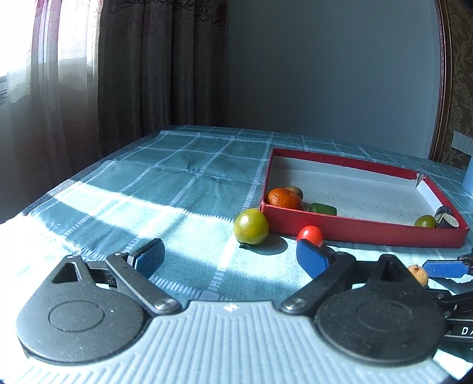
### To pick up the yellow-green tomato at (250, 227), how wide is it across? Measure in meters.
0.03

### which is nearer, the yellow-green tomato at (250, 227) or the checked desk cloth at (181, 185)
yellow-green tomato

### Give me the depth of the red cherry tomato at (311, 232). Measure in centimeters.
20

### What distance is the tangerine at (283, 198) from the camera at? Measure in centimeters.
23

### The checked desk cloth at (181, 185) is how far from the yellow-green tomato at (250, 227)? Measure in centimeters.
15

